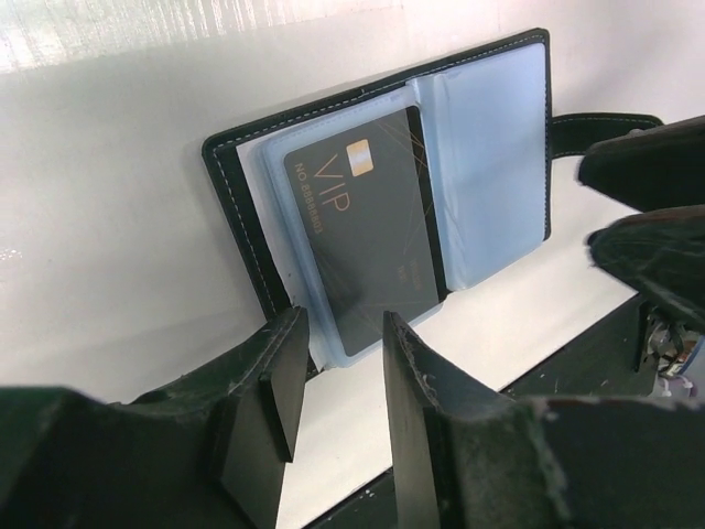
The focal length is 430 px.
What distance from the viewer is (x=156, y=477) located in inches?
1.90

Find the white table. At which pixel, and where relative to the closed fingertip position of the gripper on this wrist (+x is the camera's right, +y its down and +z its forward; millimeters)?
[111,219], offset (-67, -30, -25)

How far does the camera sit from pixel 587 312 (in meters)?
0.30

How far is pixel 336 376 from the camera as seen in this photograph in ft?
0.63

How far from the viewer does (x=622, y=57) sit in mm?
224

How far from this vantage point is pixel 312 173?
144 millimetres

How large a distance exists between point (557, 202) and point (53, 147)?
228 mm

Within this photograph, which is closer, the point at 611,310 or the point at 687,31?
the point at 687,31

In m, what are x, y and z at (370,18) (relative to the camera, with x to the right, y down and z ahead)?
(0.005, -0.085, 0.145)

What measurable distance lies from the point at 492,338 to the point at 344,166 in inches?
5.87

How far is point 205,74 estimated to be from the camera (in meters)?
0.12

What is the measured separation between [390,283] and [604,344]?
238 millimetres

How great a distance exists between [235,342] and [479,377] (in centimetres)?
15.5

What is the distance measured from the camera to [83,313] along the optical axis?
128 mm

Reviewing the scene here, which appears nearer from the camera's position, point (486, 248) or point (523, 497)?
point (523, 497)

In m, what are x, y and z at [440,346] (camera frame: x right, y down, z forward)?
(0.043, 0.040, 0.224)

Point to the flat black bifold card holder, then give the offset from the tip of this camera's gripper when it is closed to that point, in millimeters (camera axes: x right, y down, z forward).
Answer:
(236, 198), offset (-34, -38, -13)

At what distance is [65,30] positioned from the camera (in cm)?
10.5

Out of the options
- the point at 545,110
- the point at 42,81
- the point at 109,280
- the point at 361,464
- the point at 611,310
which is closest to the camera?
the point at 42,81
